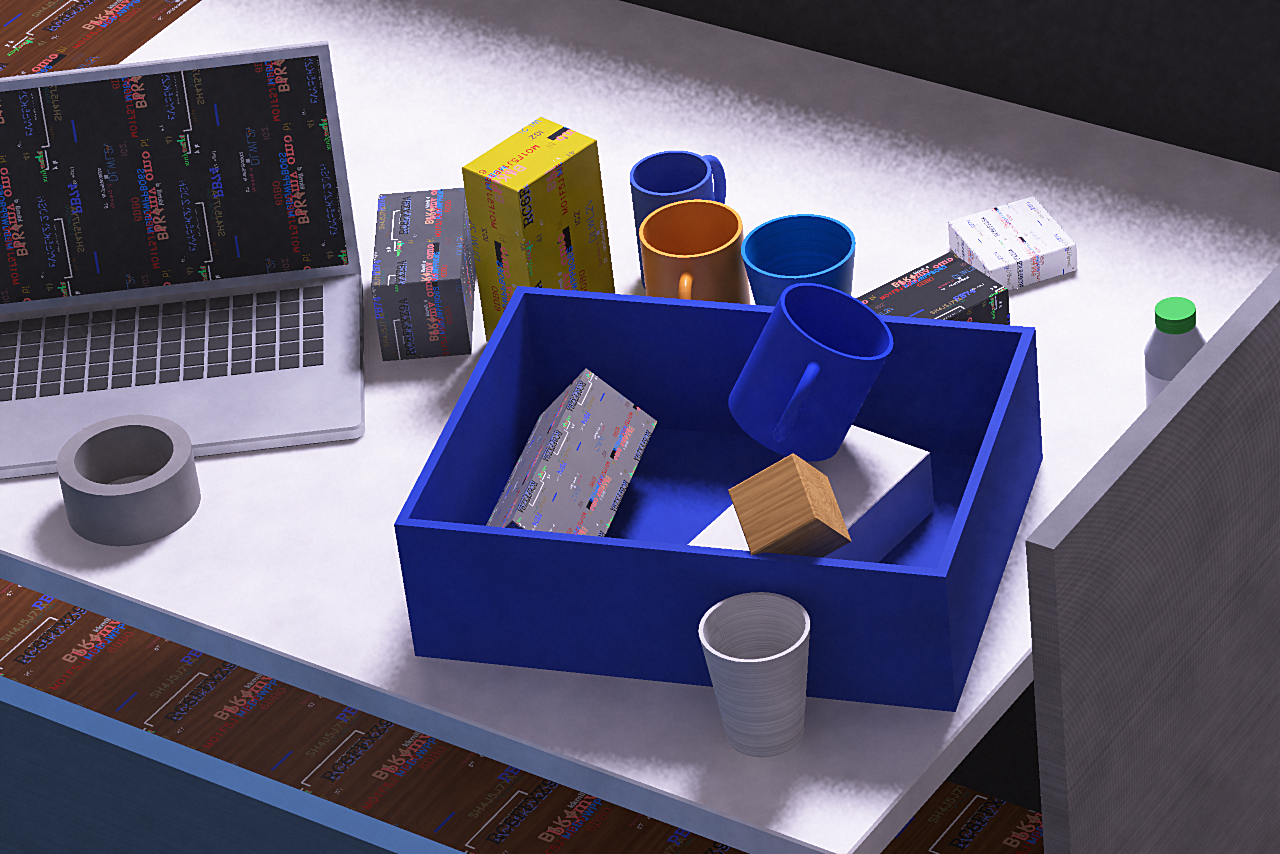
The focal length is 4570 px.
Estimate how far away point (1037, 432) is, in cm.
339.0
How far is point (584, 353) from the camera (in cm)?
347.0
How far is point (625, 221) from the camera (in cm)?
373.7
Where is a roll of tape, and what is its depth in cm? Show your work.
Position in the image: (133, 501)
Edges: (62, 493), (195, 467)
Apparent span = √((195 - 62)² + (493 - 467)²) = 136 px
Physical span ≈ 10.2 cm
Depth = focal length · physical span / apparent span = 4570 · 10.2 / 136 = 342.8 cm
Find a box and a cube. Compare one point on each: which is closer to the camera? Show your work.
Box: at (1014, 244), depth ≈ 360.9 cm
Cube: at (789, 511), depth ≈ 315.6 cm
Comparison: 315.6 < 360.9
Closer to the camera: cube
